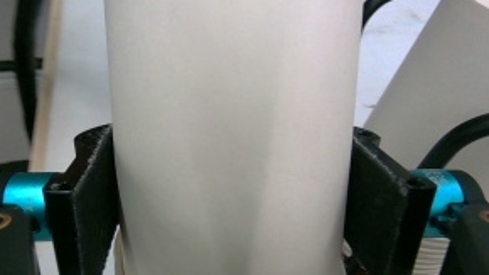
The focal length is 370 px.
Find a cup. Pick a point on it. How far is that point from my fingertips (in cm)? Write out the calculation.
Where the fingertips would meet: at (222, 191), depth ≈ 11.2 cm
Cup: at (233, 120), depth ≈ 7.4 cm
Forward = object depth − fingertip depth = 7.4 − 11.2 = -3.8 cm
Right of the fingertips ≈ -0.1 cm
Down from the fingertips ≈ -1.6 cm
Distance = √(forward² + right² + down²) = √((-3.8)² + (-0.1)² + (-1.6)²) = 4.1 cm
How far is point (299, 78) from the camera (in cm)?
7.2
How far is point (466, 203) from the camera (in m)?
0.078
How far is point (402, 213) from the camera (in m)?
0.077
